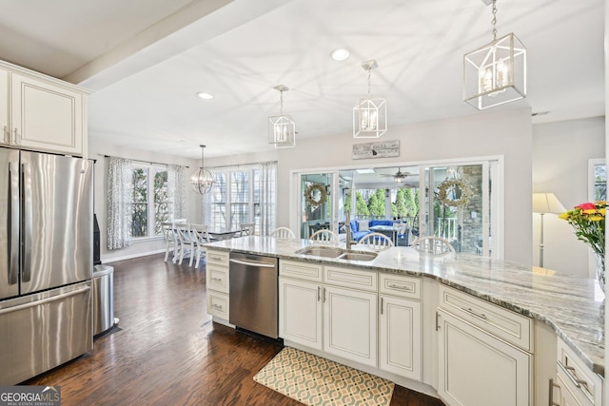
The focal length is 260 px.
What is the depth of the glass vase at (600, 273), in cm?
116.8
